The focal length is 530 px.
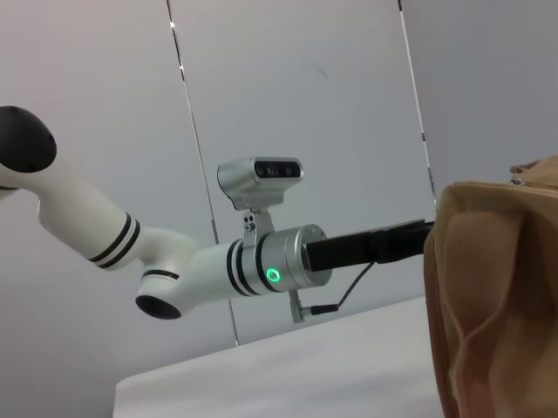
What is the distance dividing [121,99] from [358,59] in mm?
421

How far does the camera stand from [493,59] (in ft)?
2.62

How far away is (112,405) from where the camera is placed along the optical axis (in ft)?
2.72

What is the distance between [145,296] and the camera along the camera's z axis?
556mm

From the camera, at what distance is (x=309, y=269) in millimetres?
494

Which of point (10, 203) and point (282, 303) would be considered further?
point (282, 303)

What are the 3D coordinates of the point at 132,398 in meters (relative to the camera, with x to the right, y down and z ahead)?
(-0.209, 0.259, 0.733)

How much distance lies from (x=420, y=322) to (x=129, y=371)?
465mm

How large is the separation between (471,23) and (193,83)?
45.2cm

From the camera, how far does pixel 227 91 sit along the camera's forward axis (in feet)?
2.96

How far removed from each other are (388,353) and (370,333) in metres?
0.10

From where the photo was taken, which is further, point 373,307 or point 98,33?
point 373,307

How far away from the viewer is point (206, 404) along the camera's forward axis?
66.0 cm

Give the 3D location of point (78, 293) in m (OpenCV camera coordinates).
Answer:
(-0.320, 0.130, 0.823)

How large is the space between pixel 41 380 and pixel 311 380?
428mm

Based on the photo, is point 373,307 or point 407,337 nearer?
point 407,337

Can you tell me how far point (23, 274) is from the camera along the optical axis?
80.6 centimetres

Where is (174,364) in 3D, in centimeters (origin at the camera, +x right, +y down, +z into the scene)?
(-17.7, 24.8, 85.3)

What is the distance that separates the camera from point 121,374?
836 mm

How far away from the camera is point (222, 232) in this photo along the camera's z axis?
893 millimetres

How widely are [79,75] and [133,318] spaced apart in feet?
1.30
